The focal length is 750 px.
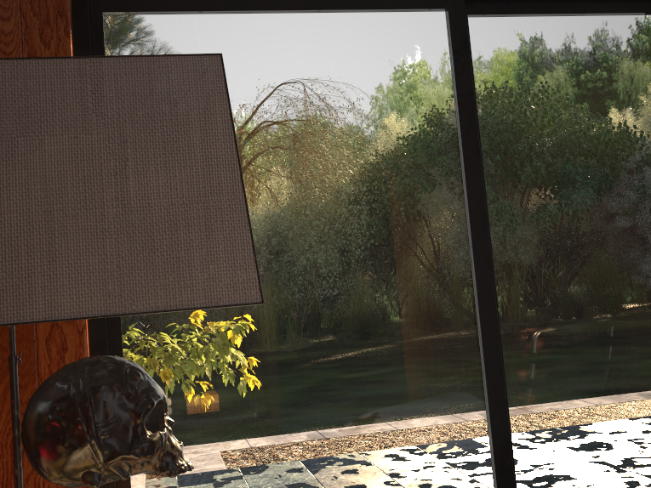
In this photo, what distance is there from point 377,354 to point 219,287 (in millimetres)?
1351

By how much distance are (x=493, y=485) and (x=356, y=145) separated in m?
1.01

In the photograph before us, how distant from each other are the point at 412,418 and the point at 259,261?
1.97 ft

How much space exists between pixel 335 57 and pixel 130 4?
1.90 ft

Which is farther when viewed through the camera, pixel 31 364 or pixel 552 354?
pixel 552 354

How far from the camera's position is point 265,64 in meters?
2.06

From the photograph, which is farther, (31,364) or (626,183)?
(626,183)

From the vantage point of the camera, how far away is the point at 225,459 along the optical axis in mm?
1967

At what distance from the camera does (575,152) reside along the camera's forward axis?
2.31 meters

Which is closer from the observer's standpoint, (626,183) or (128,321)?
(128,321)

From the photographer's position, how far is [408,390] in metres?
2.09

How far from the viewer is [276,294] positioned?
2.03 m

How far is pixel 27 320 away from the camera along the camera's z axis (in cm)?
73

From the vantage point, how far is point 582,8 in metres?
2.34

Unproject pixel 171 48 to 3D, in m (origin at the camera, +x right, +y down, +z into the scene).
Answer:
(-0.42, -0.53, 2.00)

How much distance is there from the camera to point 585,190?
2.31 m

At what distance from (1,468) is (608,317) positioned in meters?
1.72

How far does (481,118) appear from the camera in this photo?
225cm

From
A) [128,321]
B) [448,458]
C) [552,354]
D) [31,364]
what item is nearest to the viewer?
[31,364]

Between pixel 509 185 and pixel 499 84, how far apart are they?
0.31m

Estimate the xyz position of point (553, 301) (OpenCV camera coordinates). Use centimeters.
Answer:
(67, 17, 226)

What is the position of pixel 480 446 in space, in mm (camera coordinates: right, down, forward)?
(426, 559, 2129)

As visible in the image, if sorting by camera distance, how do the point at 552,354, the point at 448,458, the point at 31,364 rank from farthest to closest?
the point at 552,354 → the point at 448,458 → the point at 31,364
